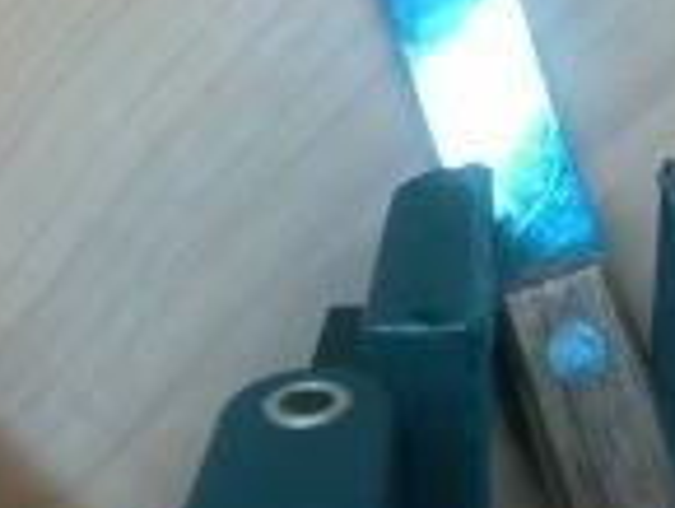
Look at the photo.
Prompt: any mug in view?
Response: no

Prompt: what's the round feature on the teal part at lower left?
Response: a metal-rimmed hole

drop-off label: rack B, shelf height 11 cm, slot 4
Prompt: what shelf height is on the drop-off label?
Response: 11 cm

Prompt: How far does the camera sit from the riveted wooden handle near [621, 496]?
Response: 10.4 centimetres

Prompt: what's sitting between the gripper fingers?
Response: a wooden-handled metal utensil

